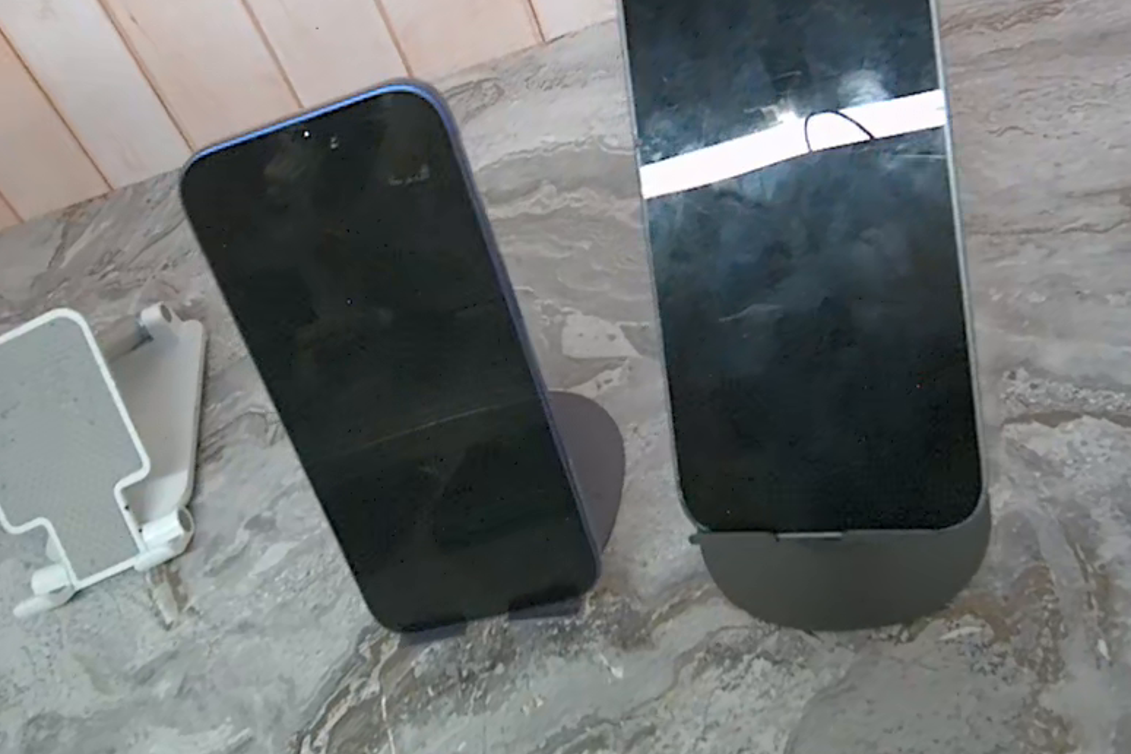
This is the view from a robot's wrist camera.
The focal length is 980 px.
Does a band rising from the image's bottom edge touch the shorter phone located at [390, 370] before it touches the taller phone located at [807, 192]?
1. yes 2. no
1
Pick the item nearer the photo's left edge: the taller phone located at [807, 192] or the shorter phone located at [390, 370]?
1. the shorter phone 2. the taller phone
1
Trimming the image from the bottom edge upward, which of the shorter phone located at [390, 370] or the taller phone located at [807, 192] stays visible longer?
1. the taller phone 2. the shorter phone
1
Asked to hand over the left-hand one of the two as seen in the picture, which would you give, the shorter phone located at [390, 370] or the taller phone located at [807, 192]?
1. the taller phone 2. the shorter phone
2
